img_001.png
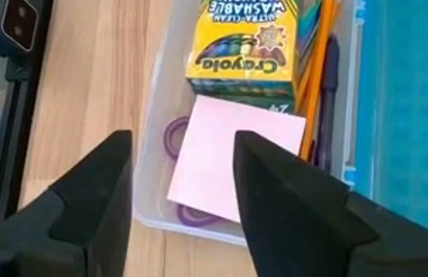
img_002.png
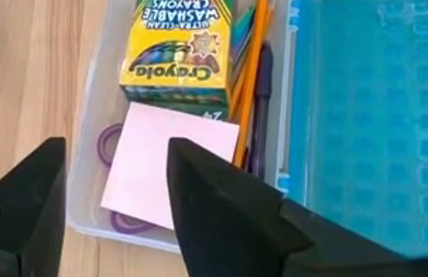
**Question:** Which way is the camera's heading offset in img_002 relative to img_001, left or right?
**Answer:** Right

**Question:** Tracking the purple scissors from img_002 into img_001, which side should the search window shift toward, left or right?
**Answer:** Right

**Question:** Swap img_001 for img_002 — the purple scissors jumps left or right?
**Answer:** Left

